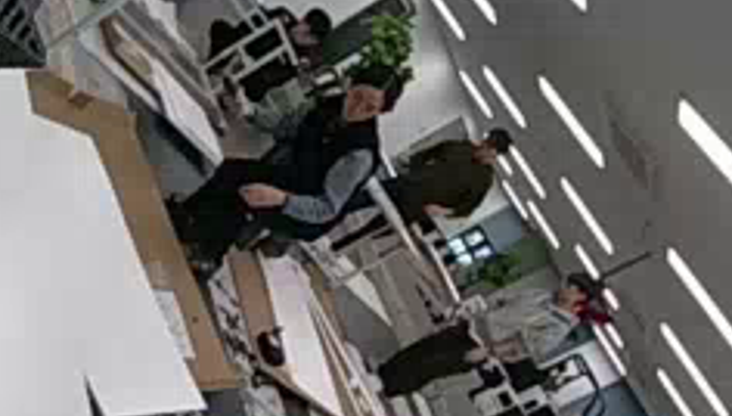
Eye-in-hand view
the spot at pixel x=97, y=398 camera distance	1.714 m.
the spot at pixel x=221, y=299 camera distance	3.025 m.
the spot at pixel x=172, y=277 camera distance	2.544 m.
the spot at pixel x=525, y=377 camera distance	9.049 m.
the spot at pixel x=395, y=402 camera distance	5.135 m.
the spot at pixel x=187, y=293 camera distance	2.595 m.
